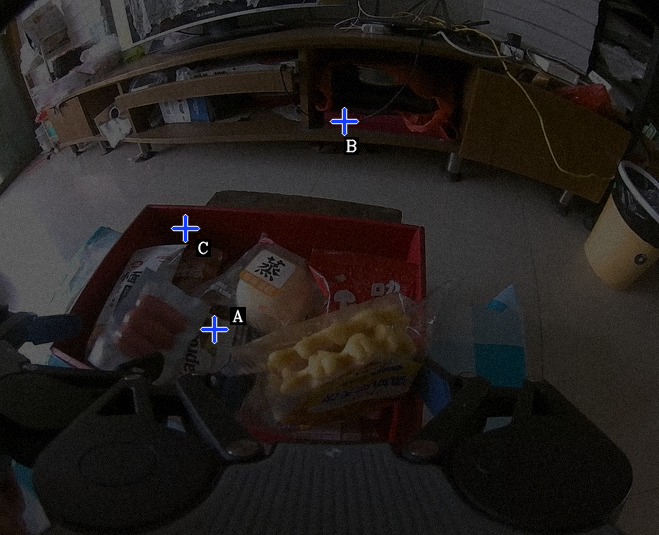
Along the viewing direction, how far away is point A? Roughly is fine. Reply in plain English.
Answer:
About 229 millimeters.
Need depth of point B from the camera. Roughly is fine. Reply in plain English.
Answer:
Around 706 millimeters.
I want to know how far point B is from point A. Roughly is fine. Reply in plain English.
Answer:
The distance is about 672 millimeters.
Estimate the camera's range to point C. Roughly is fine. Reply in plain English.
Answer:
It's 290 millimeters away.
